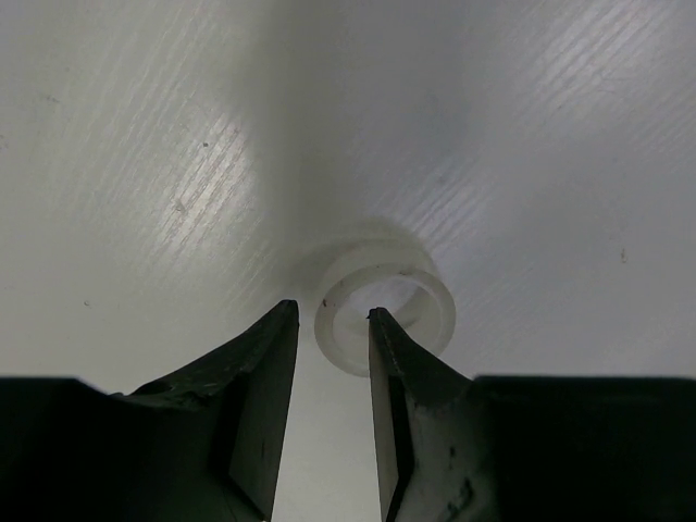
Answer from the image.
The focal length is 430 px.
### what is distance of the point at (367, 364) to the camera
~16.9 cm.

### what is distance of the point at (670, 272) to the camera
~17.4 cm.

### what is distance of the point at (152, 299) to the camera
~16.1 cm.

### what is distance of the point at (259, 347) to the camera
~10.1 cm.

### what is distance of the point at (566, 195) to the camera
~15.4 cm.

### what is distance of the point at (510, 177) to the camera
~15.0 cm.

